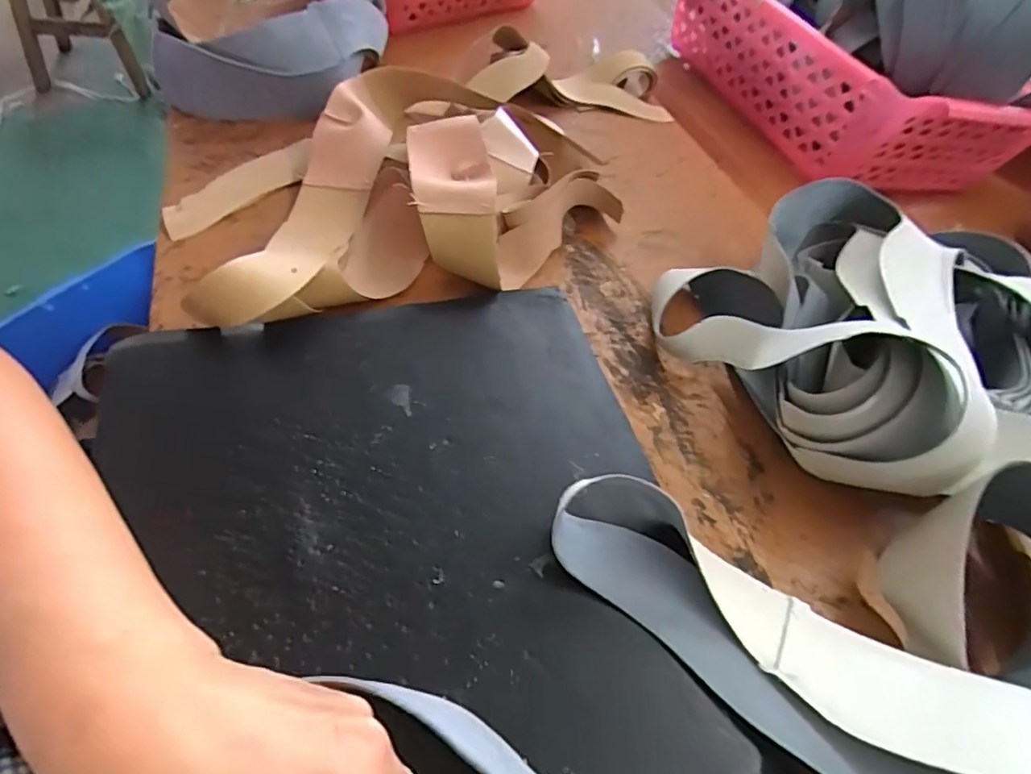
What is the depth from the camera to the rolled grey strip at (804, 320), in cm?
42.6
